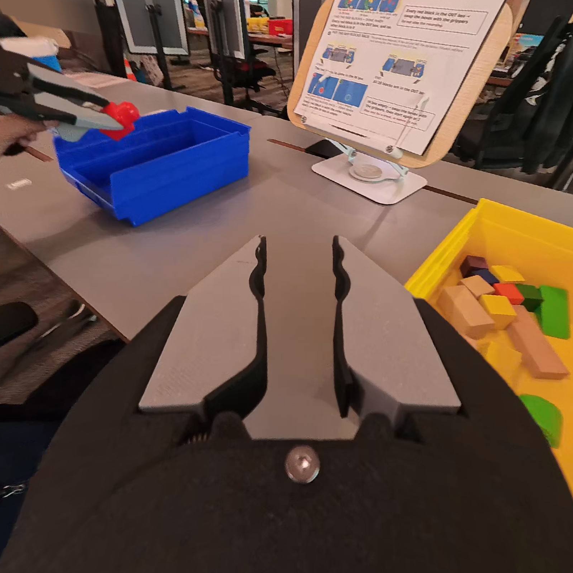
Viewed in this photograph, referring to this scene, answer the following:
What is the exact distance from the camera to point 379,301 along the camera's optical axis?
91 millimetres

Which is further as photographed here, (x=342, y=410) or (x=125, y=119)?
(x=125, y=119)

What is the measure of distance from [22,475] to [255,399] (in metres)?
0.360

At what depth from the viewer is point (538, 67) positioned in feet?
3.576

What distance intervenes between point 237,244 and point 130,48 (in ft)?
4.390

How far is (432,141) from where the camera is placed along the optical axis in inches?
16.42

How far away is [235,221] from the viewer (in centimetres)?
51.0

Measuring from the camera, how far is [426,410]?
0.063 metres

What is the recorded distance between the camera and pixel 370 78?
0.459 m

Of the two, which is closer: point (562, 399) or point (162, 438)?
point (162, 438)

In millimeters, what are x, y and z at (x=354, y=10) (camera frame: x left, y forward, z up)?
(-120, 462, 485)

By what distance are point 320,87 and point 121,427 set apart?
0.624m

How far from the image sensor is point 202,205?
546 millimetres

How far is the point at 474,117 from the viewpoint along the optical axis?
158.1cm

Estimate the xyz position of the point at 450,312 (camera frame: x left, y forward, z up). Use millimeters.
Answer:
(-203, 347, -30)

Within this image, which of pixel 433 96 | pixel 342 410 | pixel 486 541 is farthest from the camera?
pixel 433 96

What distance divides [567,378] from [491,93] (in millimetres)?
2653

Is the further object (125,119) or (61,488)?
(125,119)

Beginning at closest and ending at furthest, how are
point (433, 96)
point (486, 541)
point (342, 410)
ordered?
1. point (486, 541)
2. point (342, 410)
3. point (433, 96)

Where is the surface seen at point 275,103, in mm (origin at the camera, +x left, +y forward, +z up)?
(127, 3635, 2434)

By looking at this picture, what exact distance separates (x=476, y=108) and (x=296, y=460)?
2212 millimetres

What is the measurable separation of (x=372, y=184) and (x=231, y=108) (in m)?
0.674

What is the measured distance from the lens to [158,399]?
67 mm
